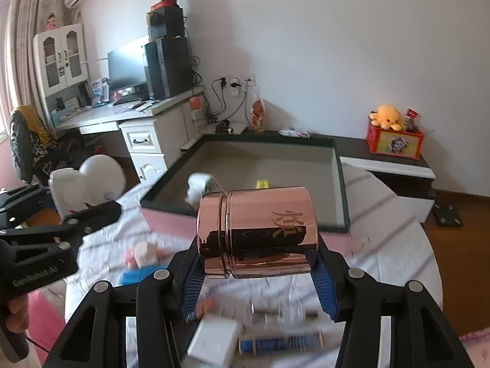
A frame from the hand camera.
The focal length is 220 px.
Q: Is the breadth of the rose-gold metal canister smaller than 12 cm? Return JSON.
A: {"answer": true}
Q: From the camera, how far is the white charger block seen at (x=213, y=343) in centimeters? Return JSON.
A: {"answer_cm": 15}
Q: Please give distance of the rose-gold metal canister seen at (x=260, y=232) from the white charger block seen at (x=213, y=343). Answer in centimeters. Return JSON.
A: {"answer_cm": 15}
